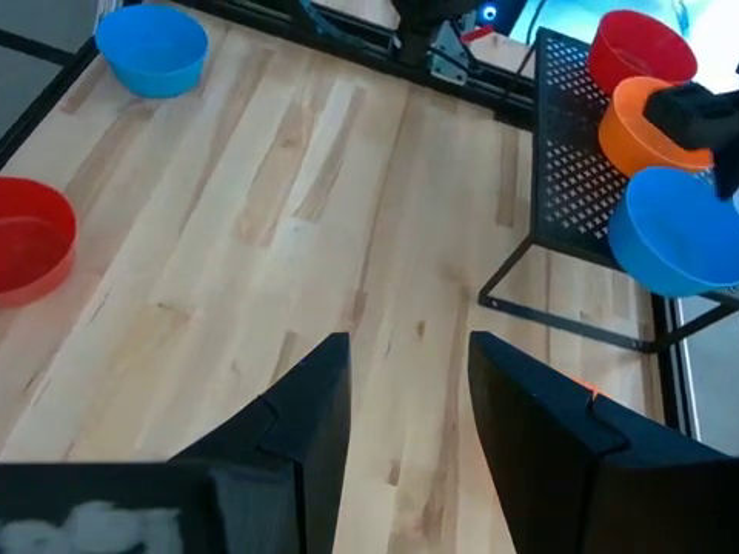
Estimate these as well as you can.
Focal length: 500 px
<question>Quick check: if the gripper pushes 80 centimeters straight ahead, do the fingertips stop short of the black perforated tray @ 579,183?</question>
<answer>Nope.</answer>
<question>camera fixed. does the orange mini bowl @ 638,146 move left or right to get centred horizontally?</question>
<answer>Left.</answer>
<question>Sideways direction to move the gripper toward the black perforated tray @ 579,183?</question>
<answer>Right.</answer>
<question>As seen in the frame, on which horizontal side of the blue mini bowl @ 681,243 are the fingertips?</question>
<answer>Left.</answer>
<question>In the image, is the orange mini bowl @ 638,146 down or up with respect to the blue mini bowl @ 681,243?</question>
<answer>Up.</answer>
